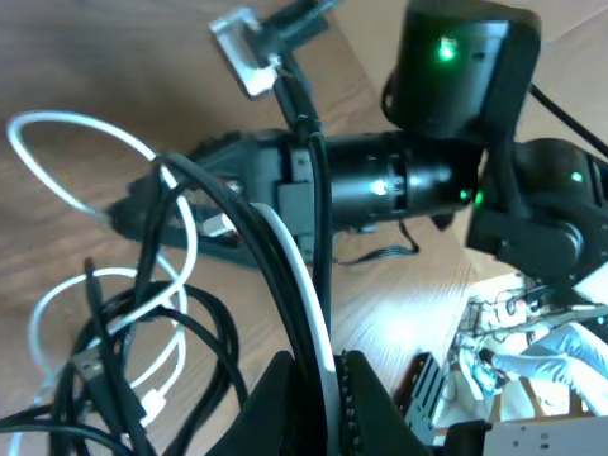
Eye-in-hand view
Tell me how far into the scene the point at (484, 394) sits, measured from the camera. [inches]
79.9 inches
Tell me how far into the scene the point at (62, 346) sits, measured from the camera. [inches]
13.2 inches
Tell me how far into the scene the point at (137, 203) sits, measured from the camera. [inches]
8.1 inches
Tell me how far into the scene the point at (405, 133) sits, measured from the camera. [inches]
9.5 inches
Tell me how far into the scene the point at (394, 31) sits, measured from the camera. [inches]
32.4 inches
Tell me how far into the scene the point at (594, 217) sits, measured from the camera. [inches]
8.1 inches
